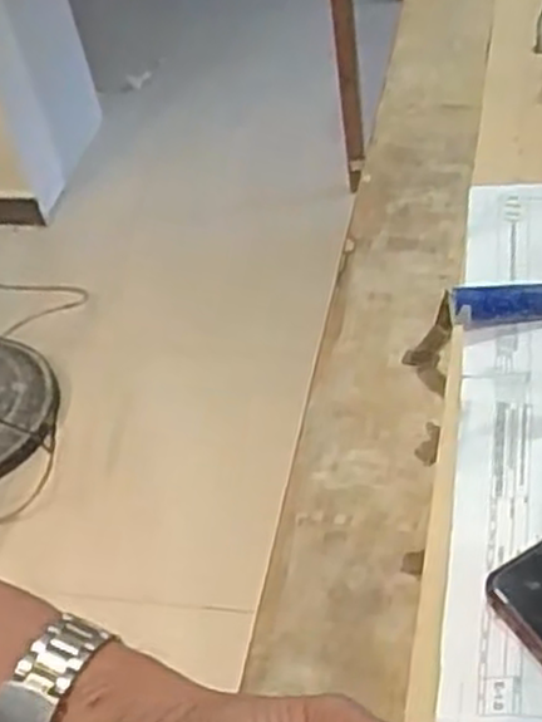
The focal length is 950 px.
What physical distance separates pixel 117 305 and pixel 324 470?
5.626 ft

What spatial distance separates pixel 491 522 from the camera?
0.517 metres

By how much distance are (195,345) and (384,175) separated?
1.377 meters

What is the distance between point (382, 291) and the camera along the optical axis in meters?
0.779

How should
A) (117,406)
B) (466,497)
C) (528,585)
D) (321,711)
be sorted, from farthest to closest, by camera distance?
1. (117,406)
2. (466,497)
3. (528,585)
4. (321,711)

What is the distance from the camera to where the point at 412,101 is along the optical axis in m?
0.983

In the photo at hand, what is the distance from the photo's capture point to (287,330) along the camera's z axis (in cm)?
225.7

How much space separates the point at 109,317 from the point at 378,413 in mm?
1681

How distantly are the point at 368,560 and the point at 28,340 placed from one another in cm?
178.4

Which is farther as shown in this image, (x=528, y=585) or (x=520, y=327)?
(x=520, y=327)

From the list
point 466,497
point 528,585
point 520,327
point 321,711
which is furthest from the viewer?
point 520,327

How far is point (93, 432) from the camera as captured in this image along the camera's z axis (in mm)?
2181

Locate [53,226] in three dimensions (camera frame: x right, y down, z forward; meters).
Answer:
(-0.539, -0.330, 2.476)

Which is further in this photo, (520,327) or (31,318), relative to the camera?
(31,318)

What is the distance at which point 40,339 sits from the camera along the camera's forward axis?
227.1 cm

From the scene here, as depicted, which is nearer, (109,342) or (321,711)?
(321,711)

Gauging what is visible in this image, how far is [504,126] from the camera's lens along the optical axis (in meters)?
0.928

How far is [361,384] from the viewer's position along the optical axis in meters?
0.711

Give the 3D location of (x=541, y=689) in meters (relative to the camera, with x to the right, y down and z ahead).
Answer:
(0.131, 0.160, 0.439)

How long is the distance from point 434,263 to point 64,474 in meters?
1.488

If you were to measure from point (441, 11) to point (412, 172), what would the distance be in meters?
0.359

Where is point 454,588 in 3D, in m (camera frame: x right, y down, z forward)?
(0.098, 0.122, 0.492)

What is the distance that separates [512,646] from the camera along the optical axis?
1.503 feet
